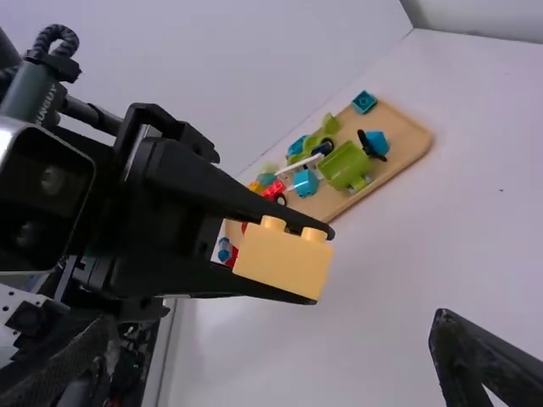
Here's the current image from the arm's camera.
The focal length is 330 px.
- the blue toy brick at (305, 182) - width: 40 mm.
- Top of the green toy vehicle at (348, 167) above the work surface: 48 mm.
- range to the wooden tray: 471 mm.
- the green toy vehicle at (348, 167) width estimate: 62 mm.
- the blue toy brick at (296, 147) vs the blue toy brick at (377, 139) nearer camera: The blue toy brick at (377, 139).
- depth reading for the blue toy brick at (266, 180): 655 mm.
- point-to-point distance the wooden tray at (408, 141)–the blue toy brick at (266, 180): 278 mm.
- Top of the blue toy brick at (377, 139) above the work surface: 36 mm.
